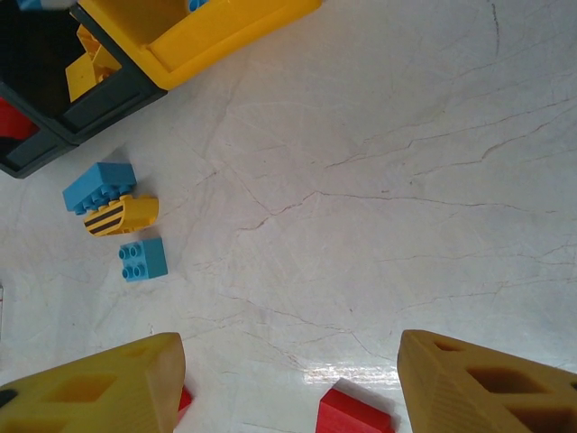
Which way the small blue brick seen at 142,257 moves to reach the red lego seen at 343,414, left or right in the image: right.
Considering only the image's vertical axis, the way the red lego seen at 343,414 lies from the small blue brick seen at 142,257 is down.
